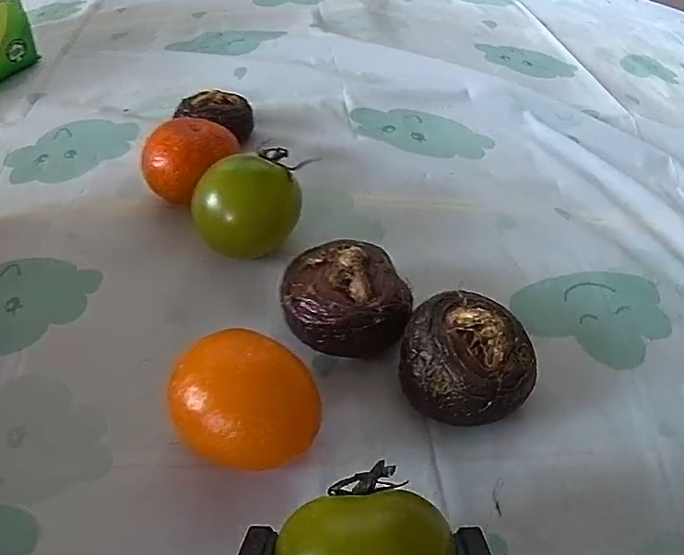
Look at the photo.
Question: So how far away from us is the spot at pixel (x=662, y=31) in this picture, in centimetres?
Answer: The depth is 46.4 centimetres.

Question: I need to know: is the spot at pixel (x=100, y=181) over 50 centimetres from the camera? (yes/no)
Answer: No.

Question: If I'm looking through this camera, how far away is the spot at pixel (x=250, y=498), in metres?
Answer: Roughly 0.139 metres from the viewpoint.

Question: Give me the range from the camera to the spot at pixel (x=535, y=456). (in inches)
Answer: About 6.0 inches.

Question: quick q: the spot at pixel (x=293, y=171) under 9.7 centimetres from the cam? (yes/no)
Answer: No.

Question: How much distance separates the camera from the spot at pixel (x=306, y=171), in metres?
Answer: Somewhere near 0.234 metres.

